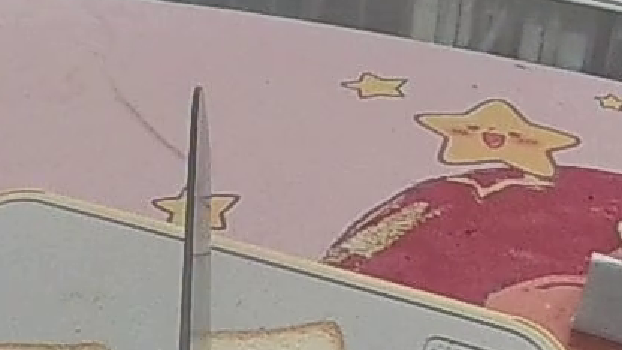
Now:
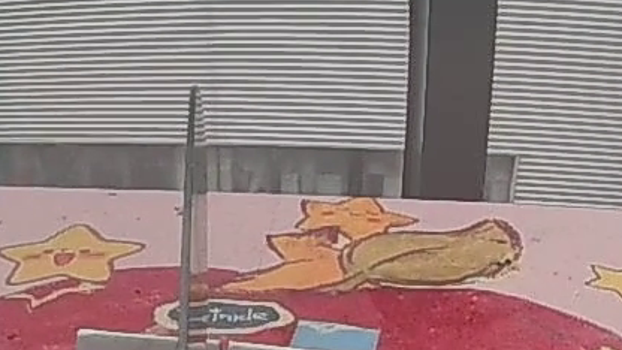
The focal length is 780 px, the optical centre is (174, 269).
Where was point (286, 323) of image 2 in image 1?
out of view
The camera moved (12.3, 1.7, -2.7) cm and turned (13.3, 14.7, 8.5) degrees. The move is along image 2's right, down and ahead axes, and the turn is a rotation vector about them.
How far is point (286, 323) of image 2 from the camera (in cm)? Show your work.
Match in image 1: out of view, so can't triangulate
Estimated depth ~ 36.8 cm
